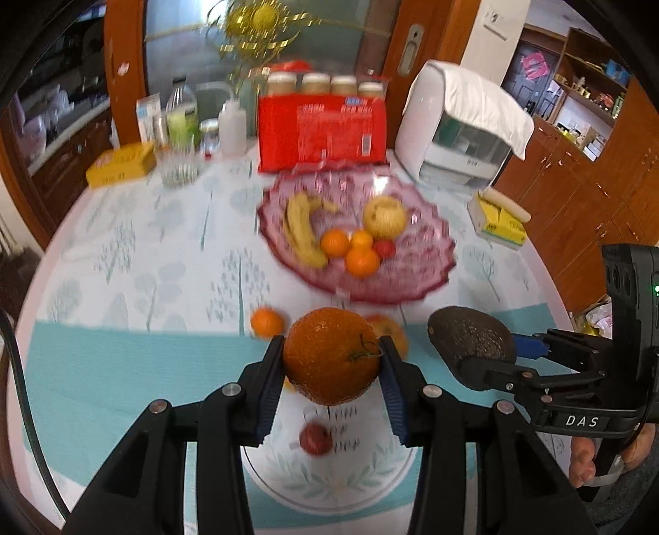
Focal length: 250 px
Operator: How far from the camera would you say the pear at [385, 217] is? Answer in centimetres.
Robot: 33.9 cm
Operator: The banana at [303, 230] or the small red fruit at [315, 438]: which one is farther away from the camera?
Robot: the banana
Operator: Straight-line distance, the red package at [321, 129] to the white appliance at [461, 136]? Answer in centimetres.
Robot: 30.3 cm
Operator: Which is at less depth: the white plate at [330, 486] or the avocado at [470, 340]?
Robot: the avocado
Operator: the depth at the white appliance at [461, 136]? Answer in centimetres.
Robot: 42.9 cm
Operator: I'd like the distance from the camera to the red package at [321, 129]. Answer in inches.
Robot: 16.8 in
